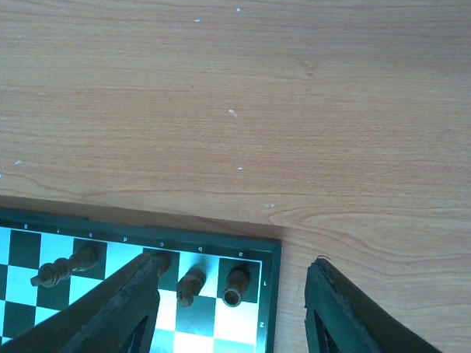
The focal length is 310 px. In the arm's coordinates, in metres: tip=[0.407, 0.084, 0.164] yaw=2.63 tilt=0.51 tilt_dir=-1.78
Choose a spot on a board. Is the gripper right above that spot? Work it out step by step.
Board: at (21, 242)
Going straight down, the gripper lands at: (267, 214)
Gap right in the picture ≈ -0.213 m
Gap up in the picture ≈ -0.028 m
Picture right, in the arm's axes = (cos(yaw), sin(yaw)) = (cos(2.63), sin(2.63)) = (-0.872, 0.490)
Picture up, in the arm's axes = (-sin(yaw), cos(yaw)) = (-0.490, -0.872)
Move = gap right * picture right + gap up * picture up = -0.213 * (-0.872, 0.490) + (-0.028) * (-0.490, -0.872) = (0.199, -0.080) m
Goal = tip + move = (0.407, 0.084) + (0.199, -0.080) = (0.606, 0.004) m
Length of the move = sqrt(0.199^2 + (-0.080)^2) = 0.214 m
Lined up (within 0.02 m)? 0.214 >= 0.02, so no
